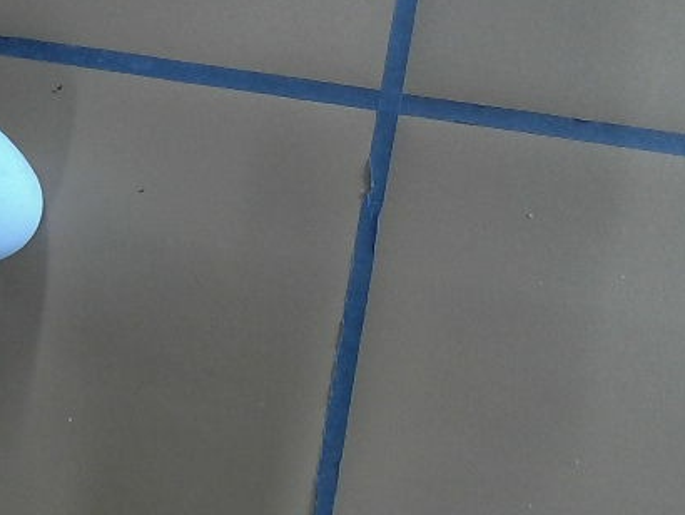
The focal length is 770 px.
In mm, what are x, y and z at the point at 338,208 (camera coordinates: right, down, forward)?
(-2, -23, 362)

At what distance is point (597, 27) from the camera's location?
0.36 meters

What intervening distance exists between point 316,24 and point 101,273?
157 millimetres

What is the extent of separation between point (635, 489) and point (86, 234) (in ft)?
0.91

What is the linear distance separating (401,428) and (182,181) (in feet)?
0.51

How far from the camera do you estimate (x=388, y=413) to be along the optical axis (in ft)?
1.17

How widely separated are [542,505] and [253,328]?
153 millimetres

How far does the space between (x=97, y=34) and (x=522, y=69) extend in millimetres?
204

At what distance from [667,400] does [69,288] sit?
0.28 metres

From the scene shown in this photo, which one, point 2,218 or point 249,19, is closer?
point 2,218

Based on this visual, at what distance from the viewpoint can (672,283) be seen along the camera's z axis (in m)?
0.36

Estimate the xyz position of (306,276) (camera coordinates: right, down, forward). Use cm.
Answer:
(-1.7, 0.9, 36.0)

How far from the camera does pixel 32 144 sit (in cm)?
36.7

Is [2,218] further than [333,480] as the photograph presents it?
No

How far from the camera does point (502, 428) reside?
13.95 inches

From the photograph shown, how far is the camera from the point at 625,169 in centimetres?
36.0

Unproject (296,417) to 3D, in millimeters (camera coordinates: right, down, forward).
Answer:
(-21, 73, 357)

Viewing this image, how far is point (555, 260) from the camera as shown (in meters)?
0.36

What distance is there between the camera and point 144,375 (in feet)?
1.18

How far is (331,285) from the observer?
0.36 m
